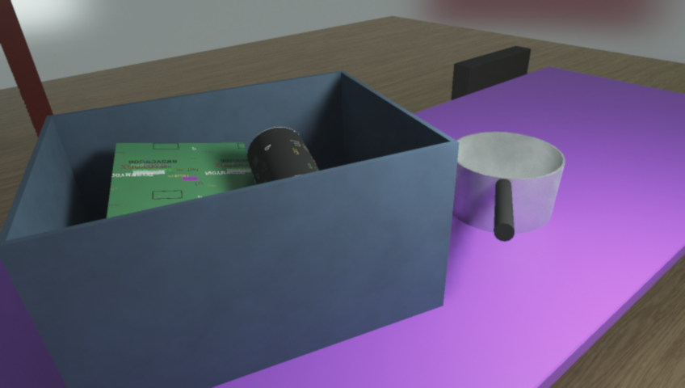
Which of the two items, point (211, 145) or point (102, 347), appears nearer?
point (102, 347)

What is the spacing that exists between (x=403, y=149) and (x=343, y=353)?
248mm

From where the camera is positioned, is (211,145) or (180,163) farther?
(211,145)

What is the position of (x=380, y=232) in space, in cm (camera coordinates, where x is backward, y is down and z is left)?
(-47.6, 3.9, -3.9)

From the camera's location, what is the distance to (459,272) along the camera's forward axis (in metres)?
0.627

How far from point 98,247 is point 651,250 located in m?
0.691

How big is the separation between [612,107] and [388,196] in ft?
3.058

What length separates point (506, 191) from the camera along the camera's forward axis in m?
0.599

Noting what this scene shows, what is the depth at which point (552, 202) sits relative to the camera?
0.702 metres

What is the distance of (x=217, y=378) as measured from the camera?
48.1 cm

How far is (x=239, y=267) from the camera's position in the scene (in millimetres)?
428

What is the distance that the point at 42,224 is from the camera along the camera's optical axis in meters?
0.436

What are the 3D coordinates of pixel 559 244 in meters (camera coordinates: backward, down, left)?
(-0.671, 0.073, -0.314)

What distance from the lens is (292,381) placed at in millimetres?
486

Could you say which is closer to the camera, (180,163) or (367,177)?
(367,177)

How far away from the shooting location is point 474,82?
1.700m

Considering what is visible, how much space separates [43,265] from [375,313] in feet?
1.080
